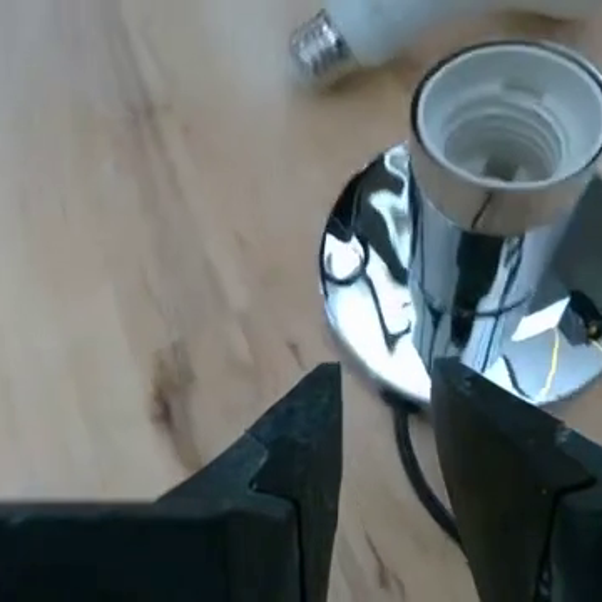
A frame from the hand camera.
For a robot that picked up the shiny round socket disc @ [562, 345], which way would it carry it to reach the bulb @ [350, 39], left or right in the frame?
(a) left
(b) right

a

The bulb @ [350, 39] remains still. In the picture, must the shiny round socket disc @ [562, 345] travel down or up to get to it?
(a) down
(b) up

b

Will moving the gripper forward by 6.1 centimetres overshoot the bulb @ [350, 39] at the fingertips?
(a) No
(b) Yes

a

